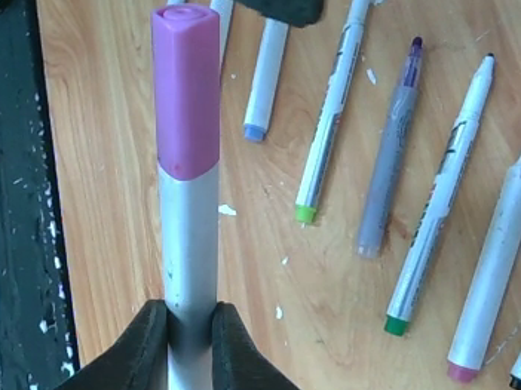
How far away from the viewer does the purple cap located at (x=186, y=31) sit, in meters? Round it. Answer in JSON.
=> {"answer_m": 0.10}
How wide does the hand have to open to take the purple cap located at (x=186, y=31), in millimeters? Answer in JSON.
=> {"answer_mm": 12}
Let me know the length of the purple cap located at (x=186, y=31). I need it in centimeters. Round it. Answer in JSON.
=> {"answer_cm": 3}
